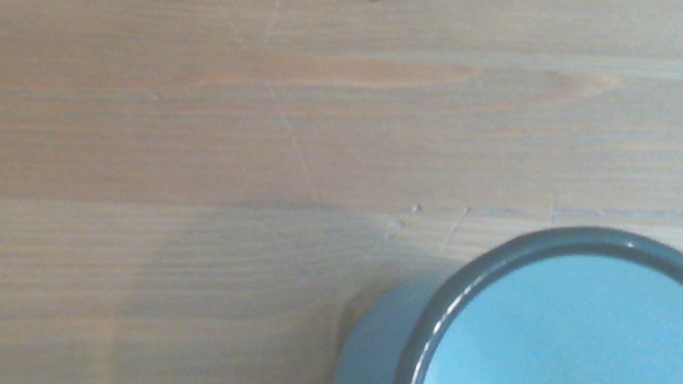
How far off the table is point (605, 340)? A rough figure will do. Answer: It's 73 mm up.
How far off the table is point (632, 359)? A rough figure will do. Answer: It's 74 mm up.
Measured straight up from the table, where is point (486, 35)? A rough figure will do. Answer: It's 0 mm up.
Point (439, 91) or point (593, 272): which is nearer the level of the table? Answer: Point (439, 91) is lower.
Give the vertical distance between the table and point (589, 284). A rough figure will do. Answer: Its height is 77 mm.
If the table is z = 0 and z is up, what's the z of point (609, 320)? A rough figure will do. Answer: It's 75 mm up.
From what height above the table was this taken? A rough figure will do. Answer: It's 271 mm up.
